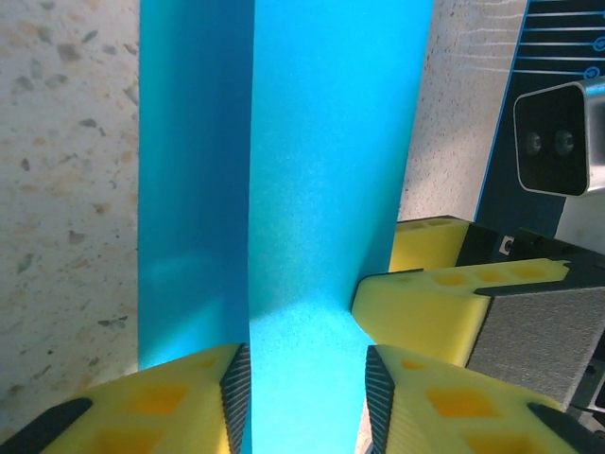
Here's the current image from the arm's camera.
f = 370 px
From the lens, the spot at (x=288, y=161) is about 3.6 inches away.
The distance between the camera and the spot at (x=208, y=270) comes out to 3.8 inches.
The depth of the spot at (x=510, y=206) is 23.0 inches.
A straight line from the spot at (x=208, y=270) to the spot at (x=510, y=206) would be 23.9 inches long.
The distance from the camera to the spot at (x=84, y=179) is 2.7 inches.
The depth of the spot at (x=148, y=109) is 3.0 inches.
